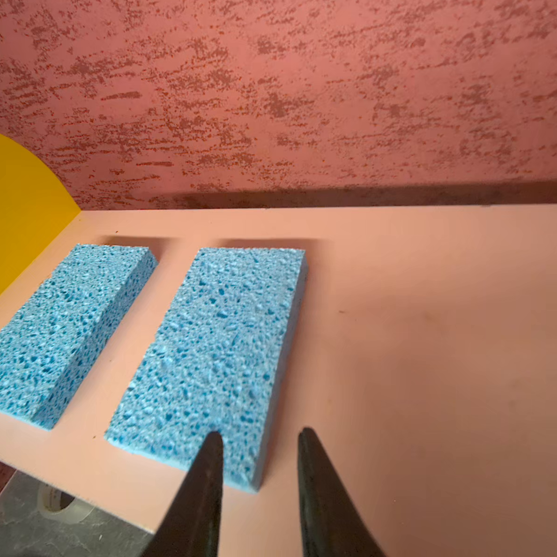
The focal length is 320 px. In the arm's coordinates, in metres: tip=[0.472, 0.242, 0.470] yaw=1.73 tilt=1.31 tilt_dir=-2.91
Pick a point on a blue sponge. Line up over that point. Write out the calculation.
Blue sponge: at (25, 376)
Going straight down, the gripper lands at: (284, 495)
Error right in the picture ≈ -0.143 m
Error up in the picture ≈ 0.060 m
Picture right, in the arm's axes = (cos(yaw), sin(yaw)) = (cos(1.73), sin(1.73)) = (-0.159, 0.987)
Picture up, in the arm's axes = (-sin(yaw), cos(yaw)) = (-0.987, -0.159)
Move = error right × picture right + error up × picture up = -0.143 × (-0.159, 0.987) + 0.060 × (-0.987, -0.159) = (-0.036, -0.151) m
New position = tip + move = (0.472, 0.242) + (-0.036, -0.151) = (0.436, 0.091) m
Distance to move = √((-0.036)² + (-0.151)²) = 0.155 m
Already lined up (within 0.02 m)? 0.155 ≥ 0.02, so no
